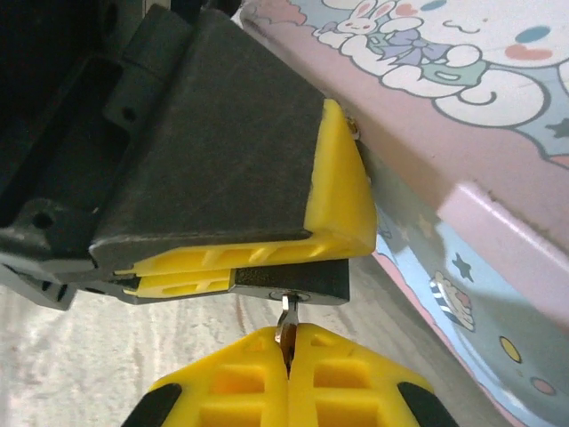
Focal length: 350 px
Camera distance of the small dark padlock at (293, 278)?
Options: 0.043 metres | 0.364 metres | 0.088 metres | 0.179 metres
0.088 metres
Tell me how far into the scene the silvery key at (287, 327) sits, measured from the camera.
Options: 0.086 metres | 0.047 metres
0.086 metres
Is it point (380, 383) or point (420, 351) that's farther from the camera?
Options: point (380, 383) | point (420, 351)
point (420, 351)
please estimate depth for point (476, 406)
Options: 0.075 metres | 0.050 metres | 0.112 metres | 0.034 metres
0.112 metres
